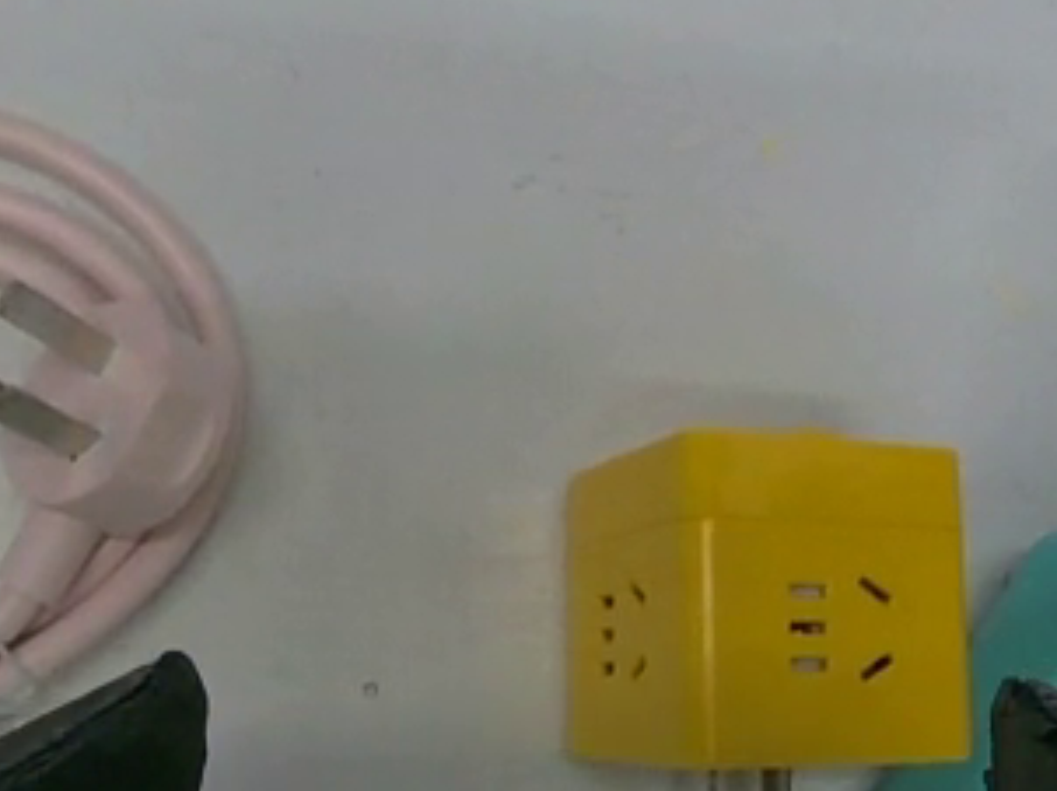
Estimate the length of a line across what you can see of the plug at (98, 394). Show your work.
True size ≈ 3.7 cm
Endpoints: (22, 490), (166, 310)
Apparent size = √((166 - 22)² + (490 - 310)²) = 231 px
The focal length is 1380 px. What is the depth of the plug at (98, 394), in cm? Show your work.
Distance from the camera = focal length · true size / apparent size = 1380 · 3.7 / 231 = 22.1 cm
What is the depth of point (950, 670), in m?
0.250
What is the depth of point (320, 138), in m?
0.272
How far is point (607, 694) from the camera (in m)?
0.261
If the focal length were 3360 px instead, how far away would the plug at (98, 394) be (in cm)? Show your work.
Distance from the camera = focal length · true size / apparent size = 3360 · 3.7 / 231 = 53.8 cm
